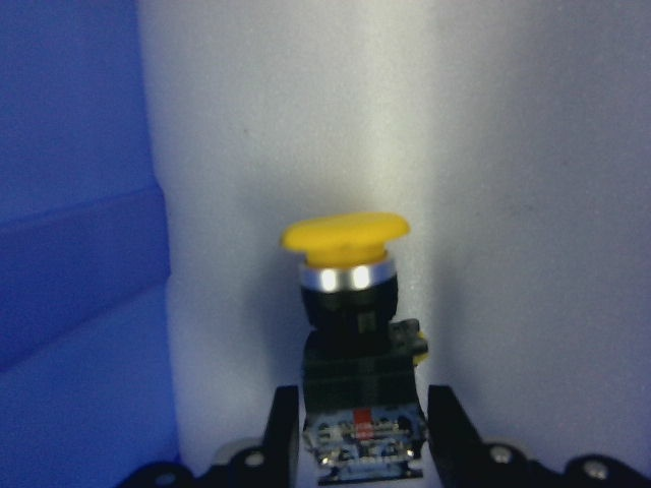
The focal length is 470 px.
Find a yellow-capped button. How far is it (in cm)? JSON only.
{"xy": [349, 239], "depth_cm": 13.5}
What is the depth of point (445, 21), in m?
0.152
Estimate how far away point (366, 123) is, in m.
0.162
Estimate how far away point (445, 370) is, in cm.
17.7
